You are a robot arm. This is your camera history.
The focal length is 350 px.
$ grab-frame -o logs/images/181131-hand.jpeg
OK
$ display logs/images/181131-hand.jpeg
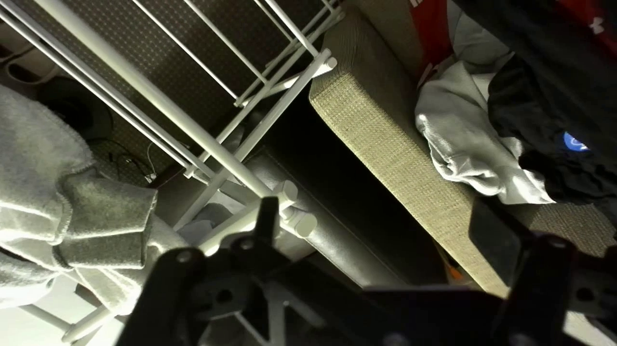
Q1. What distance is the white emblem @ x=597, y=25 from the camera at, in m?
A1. About 0.441 m.

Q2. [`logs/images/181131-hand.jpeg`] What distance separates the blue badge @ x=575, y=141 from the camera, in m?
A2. Roughly 0.520 m from the viewpoint.

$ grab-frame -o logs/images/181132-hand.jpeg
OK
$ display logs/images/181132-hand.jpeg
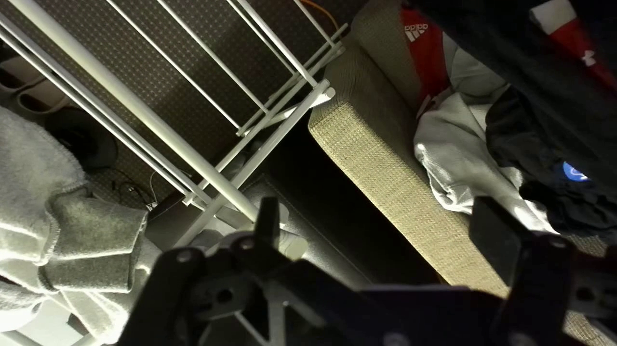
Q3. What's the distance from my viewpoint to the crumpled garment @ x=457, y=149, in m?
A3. I'd estimate 0.602 m.

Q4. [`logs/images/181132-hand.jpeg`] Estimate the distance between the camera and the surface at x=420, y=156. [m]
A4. About 0.619 m from the camera.

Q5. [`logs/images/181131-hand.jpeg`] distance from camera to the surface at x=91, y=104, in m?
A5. Somewhere near 1.348 m.

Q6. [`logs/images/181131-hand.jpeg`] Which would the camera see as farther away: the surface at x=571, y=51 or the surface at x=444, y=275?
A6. The surface at x=444, y=275 is further away.

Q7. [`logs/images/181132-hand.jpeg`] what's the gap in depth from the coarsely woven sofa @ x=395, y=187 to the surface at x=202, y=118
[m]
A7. 0.709 m, approximately.

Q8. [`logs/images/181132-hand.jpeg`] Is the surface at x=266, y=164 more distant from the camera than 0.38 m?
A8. yep

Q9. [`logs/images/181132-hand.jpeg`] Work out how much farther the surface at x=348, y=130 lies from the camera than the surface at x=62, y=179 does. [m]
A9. by 0.348 m

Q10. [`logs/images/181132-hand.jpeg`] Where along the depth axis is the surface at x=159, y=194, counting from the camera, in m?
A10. Depth: 1.538 m.

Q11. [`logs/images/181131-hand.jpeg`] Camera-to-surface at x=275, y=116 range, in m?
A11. The surface at x=275, y=116 sits about 0.502 m away.

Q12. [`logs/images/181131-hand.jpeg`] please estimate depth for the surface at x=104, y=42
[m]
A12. 0.209 m, roughly.

